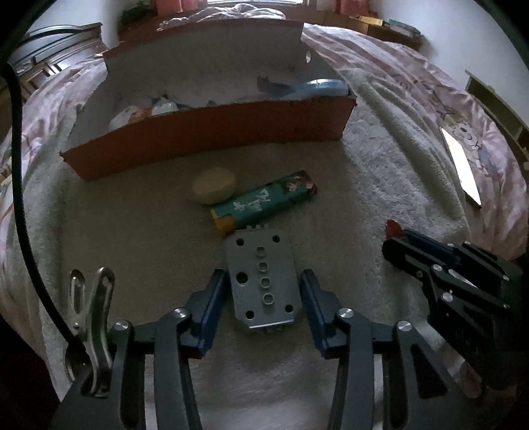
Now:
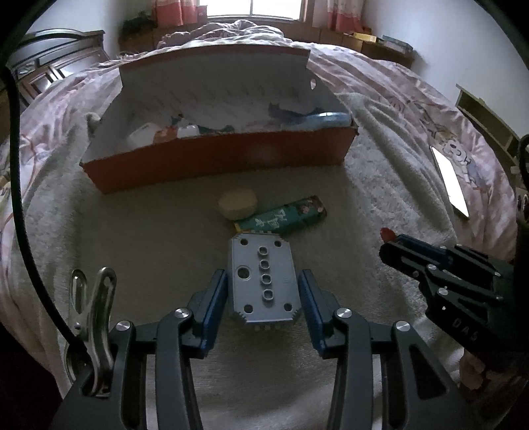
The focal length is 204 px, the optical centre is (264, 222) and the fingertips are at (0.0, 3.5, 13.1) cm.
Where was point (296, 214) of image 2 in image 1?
[281, 194]
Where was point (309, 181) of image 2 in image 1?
[299, 158]
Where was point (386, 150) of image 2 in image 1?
[391, 127]
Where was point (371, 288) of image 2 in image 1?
[370, 284]
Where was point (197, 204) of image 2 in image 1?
[173, 188]
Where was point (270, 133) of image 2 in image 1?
[253, 103]
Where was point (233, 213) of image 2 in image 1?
[209, 197]
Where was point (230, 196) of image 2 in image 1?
[206, 178]
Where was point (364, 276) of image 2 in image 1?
[363, 271]
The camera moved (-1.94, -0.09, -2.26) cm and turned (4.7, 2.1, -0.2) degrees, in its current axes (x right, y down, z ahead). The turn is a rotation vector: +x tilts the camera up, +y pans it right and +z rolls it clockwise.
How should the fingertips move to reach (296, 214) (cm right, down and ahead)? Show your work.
Same point in image 1: (281, 194)
Lens distortion: small
Corrected for the turn = (281, 194) rotated by (-4.7, -2.1, 0.2) degrees = (273, 211)
Shift in x = 273 - 296 = -23 px
Pixels from centre = 273 - 264 = 9 px
Depth = (focal length * move right - pixels from centre * move ahead) / shift = (204 * (-1.94) - 9 * (-2.26)) / (-23) = (-395.76 - (-20.34)) / (-23) = -375.42 / (-23) = 16.3 cm
Right of the camera = (x - centre x) * depth / focal length = (296 - 264) * 16.3 / 204 = 2.6 cm
Down from the camera = (y - centre y) * depth / focal length = (214 - 222) * 16.3 / 204 = -0.6 cm
From the fingertips = (right, down, depth) - fingertips = (2.6, -0.6, 16.3) - (0.0, 3.5, 13.1) = (2.6, -4.1, 3.2) cm
Between the fingers? no
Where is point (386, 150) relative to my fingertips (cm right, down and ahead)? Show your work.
Same point in image 1: (391, 127)
Lens distortion: too large to triangulate
Depth by eye ~ 24.1 cm
Right of the camera ~ 17.5 cm
Down from the camera ~ -10.3 cm
From the fingertips = (right, down, depth) - fingertips = (17.5, -10.3, 24.1) - (0.0, 3.5, 13.1) = (17.5, -13.8, 11.0) cm
Between the fingers? no
